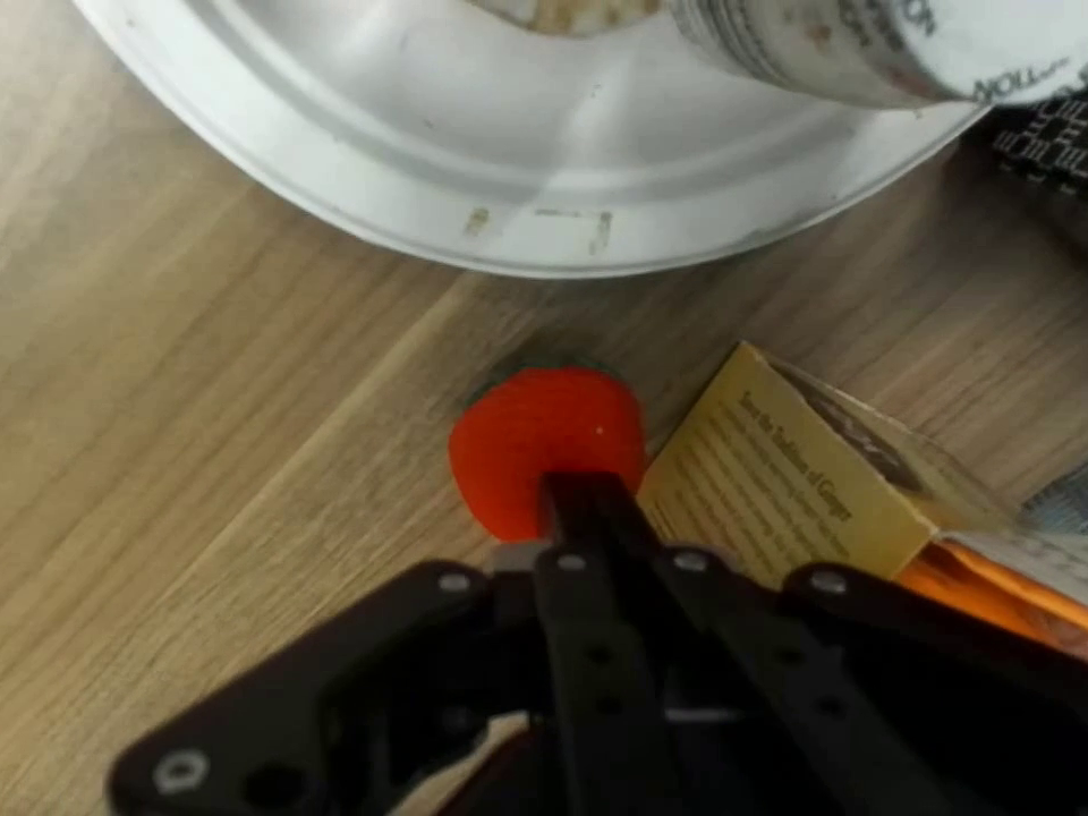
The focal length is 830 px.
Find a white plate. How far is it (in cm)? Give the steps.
Pixel: (511, 151)
Opposite edges: (176, 113), (906, 171)
Size in the image = √((906 − 176)² + (171 − 113)²) = 732 px
True size ≈ 14.5 cm
Distance = focal length × true size / size in the image = 830 × 14.5 / 732 = 16.4 cm
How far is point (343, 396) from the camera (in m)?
0.208
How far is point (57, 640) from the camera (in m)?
0.240
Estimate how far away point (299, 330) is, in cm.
19.9
